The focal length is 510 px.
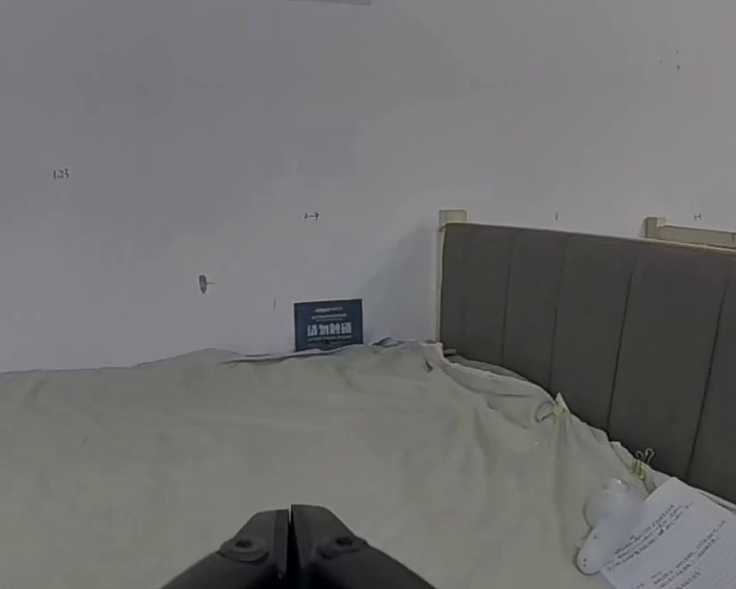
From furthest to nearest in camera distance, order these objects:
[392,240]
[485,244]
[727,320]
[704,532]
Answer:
[392,240], [485,244], [727,320], [704,532]

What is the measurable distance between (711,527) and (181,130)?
1232mm

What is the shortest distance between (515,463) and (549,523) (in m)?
0.124

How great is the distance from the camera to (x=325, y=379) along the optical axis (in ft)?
3.280

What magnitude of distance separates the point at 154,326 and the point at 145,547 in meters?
0.778

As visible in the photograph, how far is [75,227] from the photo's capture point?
1060 millimetres

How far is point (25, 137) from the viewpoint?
98.3cm

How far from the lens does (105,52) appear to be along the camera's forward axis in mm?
1014

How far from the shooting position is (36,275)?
1.043 m

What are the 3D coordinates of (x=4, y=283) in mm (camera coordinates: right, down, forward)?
(-881, -27, 1016)

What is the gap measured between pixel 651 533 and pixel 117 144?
124.5 centimetres

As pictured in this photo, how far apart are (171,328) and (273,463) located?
0.638 meters

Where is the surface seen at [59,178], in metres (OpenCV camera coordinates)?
(-0.726, -0.281, 1.028)

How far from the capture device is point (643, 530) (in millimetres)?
472

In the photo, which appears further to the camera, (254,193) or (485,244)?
(254,193)

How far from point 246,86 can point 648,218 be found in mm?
1374

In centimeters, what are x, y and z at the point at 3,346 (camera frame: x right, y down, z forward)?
(-90.3, 13.3, 103.5)

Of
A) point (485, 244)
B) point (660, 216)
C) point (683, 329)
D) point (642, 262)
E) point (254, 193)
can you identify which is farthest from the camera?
point (660, 216)

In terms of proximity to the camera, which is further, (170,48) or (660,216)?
(660,216)

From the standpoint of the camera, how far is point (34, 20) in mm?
936

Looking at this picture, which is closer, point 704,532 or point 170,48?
point 704,532

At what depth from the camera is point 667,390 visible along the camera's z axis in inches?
22.32

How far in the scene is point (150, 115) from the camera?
1.078 metres
